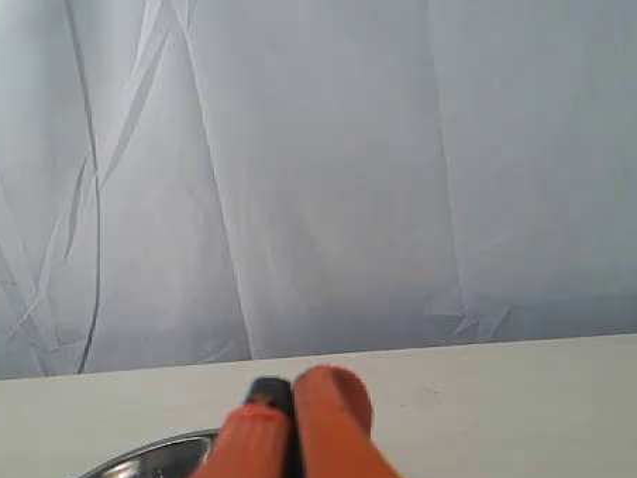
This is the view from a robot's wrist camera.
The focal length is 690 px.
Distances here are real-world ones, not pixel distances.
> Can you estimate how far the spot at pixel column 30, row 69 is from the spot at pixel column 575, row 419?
About 61.6 centimeters, straight-line.
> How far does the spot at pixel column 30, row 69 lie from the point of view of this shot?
Maybe 72.1 centimeters.
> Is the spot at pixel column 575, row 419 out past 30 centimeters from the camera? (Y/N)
Y
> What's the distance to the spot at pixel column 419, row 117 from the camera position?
67.6 centimeters from the camera.
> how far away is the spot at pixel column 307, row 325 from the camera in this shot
76.2 centimeters.
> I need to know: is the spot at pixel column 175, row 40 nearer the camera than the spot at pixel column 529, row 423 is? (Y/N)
N
